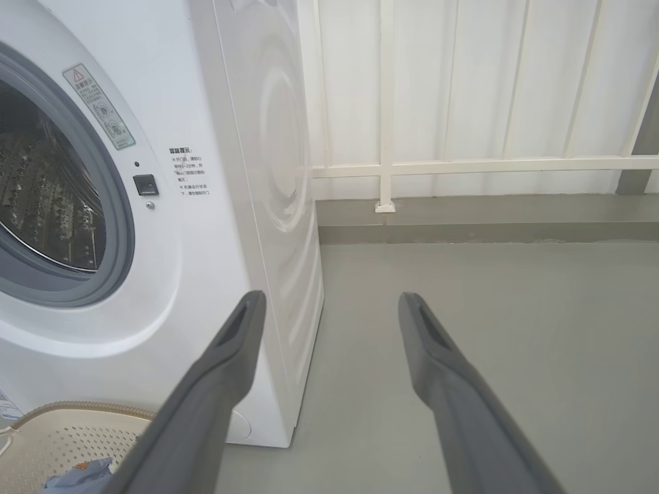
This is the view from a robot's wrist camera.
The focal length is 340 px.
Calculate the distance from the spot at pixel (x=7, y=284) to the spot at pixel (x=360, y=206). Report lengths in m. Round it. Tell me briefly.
It comes to 1.11 m.
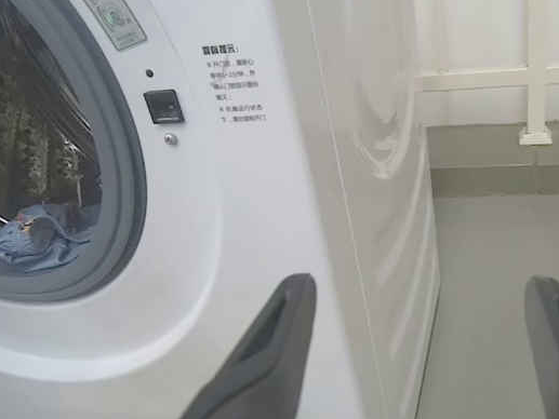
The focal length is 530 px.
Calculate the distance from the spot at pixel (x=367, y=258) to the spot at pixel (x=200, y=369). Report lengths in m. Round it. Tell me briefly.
It comes to 0.17 m.
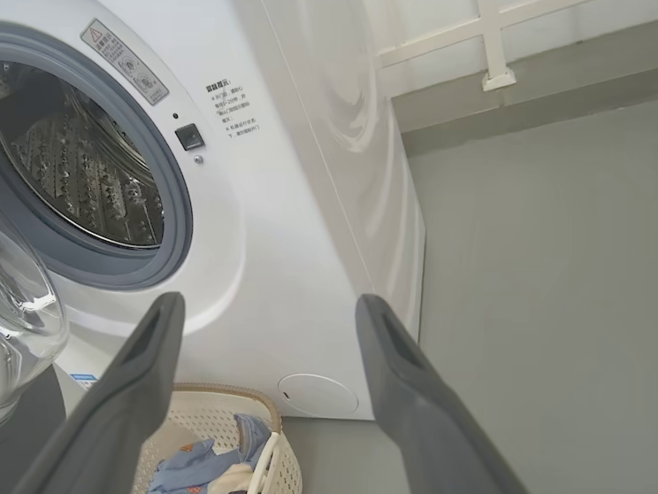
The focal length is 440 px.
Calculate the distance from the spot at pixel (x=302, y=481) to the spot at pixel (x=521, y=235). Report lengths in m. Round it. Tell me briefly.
It comes to 0.57 m.
